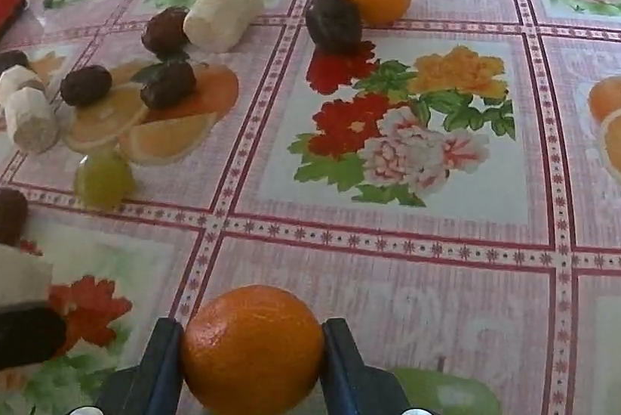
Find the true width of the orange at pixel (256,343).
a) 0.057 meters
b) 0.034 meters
b

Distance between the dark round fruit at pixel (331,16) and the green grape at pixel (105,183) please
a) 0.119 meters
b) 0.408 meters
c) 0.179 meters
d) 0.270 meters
a

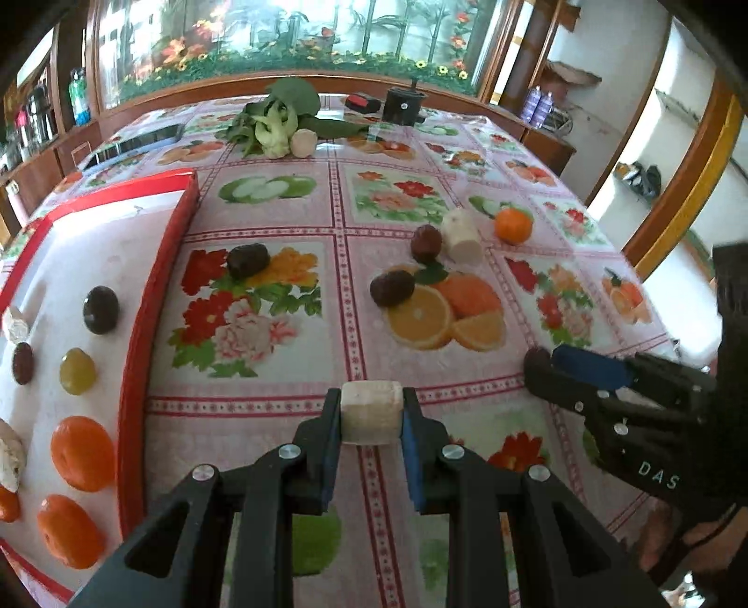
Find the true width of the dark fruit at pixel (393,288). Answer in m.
0.018 meters.

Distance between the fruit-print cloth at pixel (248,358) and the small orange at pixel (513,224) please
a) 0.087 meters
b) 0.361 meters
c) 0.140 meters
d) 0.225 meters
d

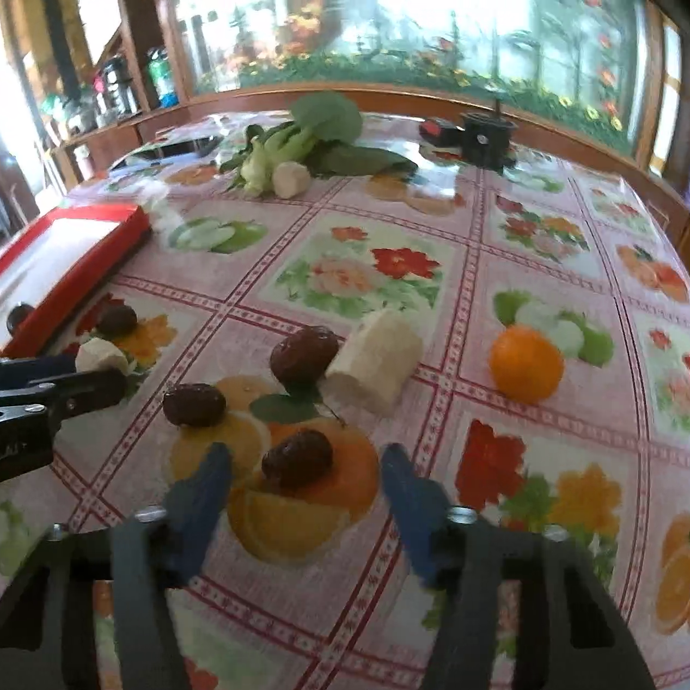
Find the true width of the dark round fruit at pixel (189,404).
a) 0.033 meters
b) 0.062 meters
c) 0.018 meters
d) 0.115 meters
c

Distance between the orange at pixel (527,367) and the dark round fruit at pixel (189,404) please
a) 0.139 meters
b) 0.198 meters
a

